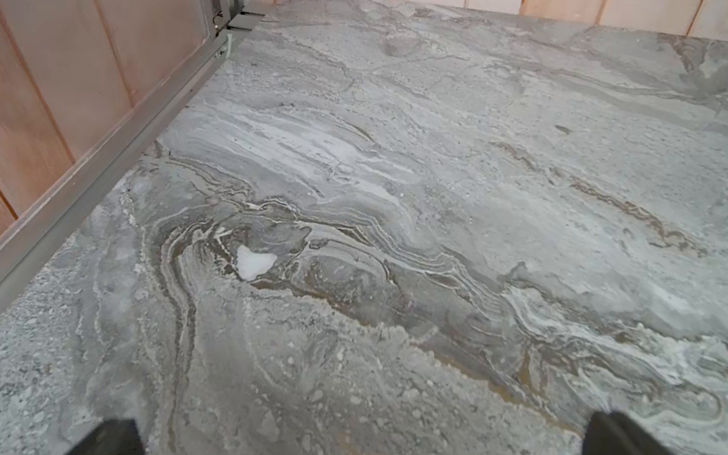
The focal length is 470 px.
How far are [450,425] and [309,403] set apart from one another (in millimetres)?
55

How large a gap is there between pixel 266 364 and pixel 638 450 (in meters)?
0.151

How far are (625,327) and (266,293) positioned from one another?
163mm

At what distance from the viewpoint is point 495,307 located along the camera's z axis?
0.735 ft

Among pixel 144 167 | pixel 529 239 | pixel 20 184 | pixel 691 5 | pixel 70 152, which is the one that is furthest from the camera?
pixel 691 5

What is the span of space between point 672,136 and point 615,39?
0.379 feet

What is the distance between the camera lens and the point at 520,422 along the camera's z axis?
19.4 centimetres

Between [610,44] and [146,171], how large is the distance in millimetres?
357

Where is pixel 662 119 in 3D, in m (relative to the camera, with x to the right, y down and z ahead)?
(0.199, -0.068, 0.310)

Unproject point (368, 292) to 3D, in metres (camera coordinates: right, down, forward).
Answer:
(0.002, 0.027, 0.229)

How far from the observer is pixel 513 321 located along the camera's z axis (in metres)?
0.220

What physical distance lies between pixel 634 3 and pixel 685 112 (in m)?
0.113

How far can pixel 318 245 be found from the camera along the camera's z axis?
246mm

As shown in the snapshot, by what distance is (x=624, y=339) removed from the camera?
0.215 m

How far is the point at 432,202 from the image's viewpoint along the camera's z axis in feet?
0.865

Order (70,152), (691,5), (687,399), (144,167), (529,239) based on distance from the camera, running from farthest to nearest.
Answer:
1. (691,5)
2. (70,152)
3. (144,167)
4. (529,239)
5. (687,399)

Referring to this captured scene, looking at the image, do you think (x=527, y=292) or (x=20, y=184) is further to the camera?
(x=20, y=184)

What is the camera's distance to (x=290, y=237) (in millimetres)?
248

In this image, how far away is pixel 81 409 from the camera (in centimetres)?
19.6

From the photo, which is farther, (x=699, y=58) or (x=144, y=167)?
(x=699, y=58)

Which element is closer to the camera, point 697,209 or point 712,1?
point 697,209

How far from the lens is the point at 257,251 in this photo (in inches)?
9.58

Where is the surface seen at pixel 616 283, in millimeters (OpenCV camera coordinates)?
(121, 24, 233)
